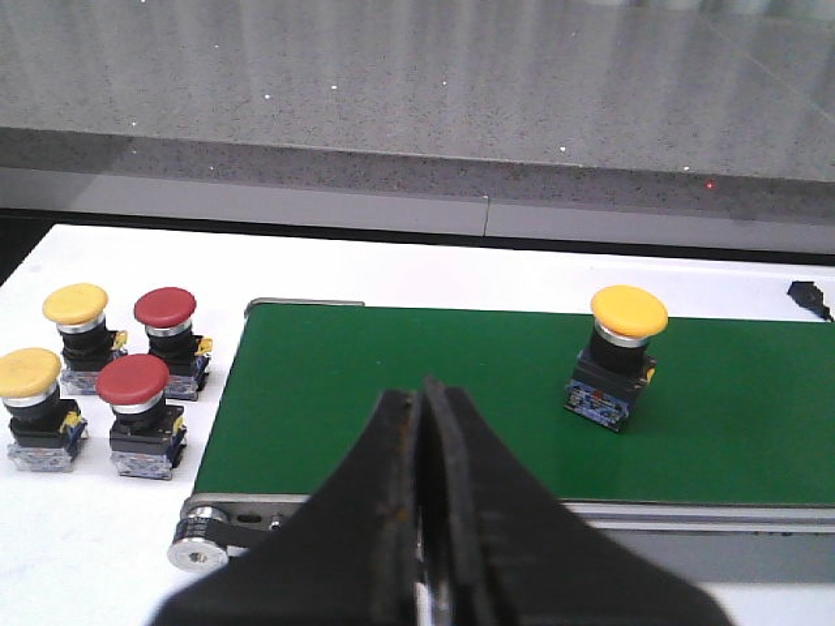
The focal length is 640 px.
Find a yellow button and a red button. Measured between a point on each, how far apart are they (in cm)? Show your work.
Yellow button: at (630, 312), depth ≈ 32.5 cm
Red button: at (166, 307), depth ≈ 41.4 cm
Gap across the image ≈ 27.0 cm
Depth gap = 41.4 - 32.5 = 8.9 cm
Straight-line distance = √(gap across the image² + depth gap²) = √(27.0² + 8.9²) = 28.4 cm
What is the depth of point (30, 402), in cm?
36.2
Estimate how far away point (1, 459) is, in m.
0.40
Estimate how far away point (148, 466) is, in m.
0.39
